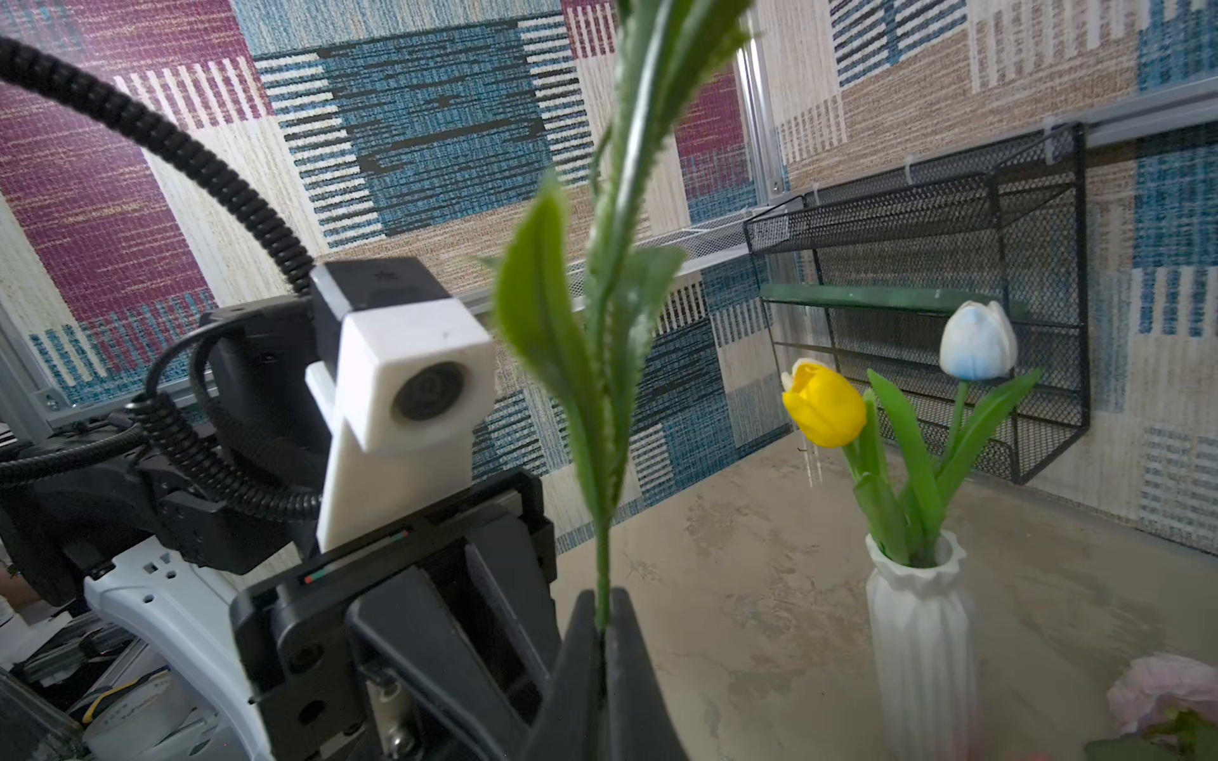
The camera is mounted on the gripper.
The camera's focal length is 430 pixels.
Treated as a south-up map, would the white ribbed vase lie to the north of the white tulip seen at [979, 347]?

yes

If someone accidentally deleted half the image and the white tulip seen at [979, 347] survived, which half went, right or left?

left

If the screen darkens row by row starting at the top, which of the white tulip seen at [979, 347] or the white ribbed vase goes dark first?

the white tulip

